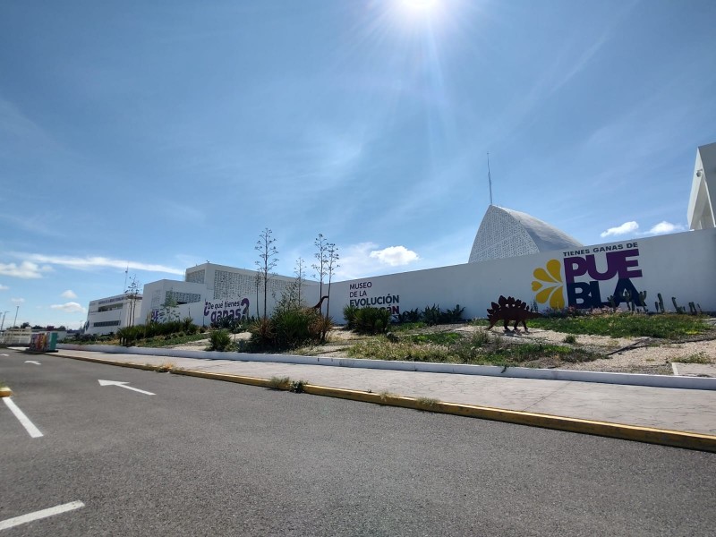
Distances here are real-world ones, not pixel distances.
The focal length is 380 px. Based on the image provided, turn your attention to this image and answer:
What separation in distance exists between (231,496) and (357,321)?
1741 centimetres

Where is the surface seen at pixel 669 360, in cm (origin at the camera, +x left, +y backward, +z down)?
(-732, -886, 216)

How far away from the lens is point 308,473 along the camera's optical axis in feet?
11.8

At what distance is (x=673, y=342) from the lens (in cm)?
1084

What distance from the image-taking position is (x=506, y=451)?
13.9 ft

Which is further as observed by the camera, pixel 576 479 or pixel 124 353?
pixel 124 353

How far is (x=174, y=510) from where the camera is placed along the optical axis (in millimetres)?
2875

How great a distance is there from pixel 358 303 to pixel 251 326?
12295mm

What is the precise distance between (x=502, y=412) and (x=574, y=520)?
3.06m

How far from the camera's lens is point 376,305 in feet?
93.4

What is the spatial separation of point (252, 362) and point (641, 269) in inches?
743

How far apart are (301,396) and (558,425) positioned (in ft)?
16.3

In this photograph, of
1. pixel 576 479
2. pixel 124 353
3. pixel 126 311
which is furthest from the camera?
pixel 126 311

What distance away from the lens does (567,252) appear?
20.5 meters

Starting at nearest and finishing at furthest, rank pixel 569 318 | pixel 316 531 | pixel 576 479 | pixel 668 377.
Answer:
pixel 316 531 < pixel 576 479 < pixel 668 377 < pixel 569 318

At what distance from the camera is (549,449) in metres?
4.25

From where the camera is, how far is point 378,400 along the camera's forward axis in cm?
715

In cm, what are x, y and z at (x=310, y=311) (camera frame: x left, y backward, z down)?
(241, -1894, 214)

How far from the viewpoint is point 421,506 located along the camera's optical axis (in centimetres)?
291

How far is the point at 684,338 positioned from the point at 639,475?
34.3ft

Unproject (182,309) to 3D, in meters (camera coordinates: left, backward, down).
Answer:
(24.35, -52.16, 5.64)

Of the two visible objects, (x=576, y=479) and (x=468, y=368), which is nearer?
(x=576, y=479)

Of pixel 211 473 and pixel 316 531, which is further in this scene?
pixel 211 473
